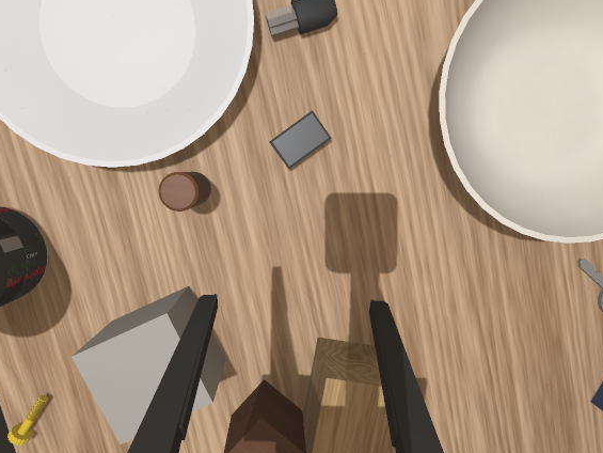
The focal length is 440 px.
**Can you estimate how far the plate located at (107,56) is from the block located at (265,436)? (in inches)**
8.5 inches

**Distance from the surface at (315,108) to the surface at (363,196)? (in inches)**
2.2 inches

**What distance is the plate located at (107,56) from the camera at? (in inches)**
9.1 inches

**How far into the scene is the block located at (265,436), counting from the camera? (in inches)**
8.8 inches

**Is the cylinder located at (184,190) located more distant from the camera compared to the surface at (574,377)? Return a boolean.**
False

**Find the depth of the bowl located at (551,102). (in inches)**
9.7 inches

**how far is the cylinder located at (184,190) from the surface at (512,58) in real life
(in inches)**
7.6 inches

